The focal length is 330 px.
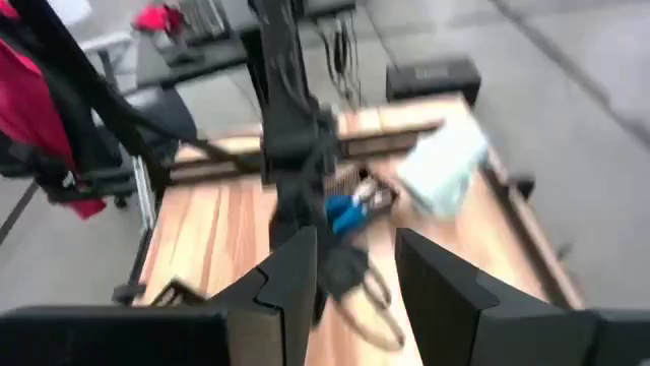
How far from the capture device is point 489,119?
2011 millimetres

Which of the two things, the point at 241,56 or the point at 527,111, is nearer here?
the point at 241,56

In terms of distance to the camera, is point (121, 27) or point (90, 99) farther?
point (121, 27)

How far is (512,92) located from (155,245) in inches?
90.16

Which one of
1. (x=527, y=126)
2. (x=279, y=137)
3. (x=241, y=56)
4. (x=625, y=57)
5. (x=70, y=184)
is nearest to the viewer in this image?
(x=279, y=137)

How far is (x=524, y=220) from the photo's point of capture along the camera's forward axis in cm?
61.2

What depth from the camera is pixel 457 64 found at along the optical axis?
6.710 feet

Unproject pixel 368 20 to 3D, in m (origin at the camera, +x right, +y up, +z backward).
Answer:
(0.392, 1.496, -2.996)

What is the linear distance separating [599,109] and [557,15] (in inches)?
48.49

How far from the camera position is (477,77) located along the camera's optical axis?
1.933 m

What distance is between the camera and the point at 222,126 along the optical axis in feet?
7.091

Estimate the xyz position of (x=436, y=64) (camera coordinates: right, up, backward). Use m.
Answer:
(0.702, 0.759, -2.074)

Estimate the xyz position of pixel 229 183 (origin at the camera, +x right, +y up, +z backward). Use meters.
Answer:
(-0.226, 0.002, -0.769)

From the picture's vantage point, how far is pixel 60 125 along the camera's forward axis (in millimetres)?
1090

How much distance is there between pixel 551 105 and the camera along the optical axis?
2039mm

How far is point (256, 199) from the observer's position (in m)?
0.729

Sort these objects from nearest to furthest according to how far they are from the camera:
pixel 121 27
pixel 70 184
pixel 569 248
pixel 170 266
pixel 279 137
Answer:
pixel 279 137 → pixel 170 266 → pixel 70 184 → pixel 569 248 → pixel 121 27

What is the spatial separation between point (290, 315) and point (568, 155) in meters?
2.177

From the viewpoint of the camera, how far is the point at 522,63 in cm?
234.6

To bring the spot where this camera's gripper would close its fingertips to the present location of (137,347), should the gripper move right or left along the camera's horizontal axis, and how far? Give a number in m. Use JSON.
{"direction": "left", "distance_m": 0.031}

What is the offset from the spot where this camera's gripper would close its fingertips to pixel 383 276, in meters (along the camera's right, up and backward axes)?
(0.093, -0.145, -0.478)

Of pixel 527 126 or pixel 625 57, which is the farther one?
pixel 625 57

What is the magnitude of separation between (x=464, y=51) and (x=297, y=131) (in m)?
2.599

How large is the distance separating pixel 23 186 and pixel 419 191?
2.502m

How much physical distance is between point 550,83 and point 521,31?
0.729m

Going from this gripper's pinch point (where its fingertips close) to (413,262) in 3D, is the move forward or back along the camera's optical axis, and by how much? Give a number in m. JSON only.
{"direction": "back", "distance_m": 0.024}

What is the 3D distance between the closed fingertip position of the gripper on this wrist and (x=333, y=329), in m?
0.481
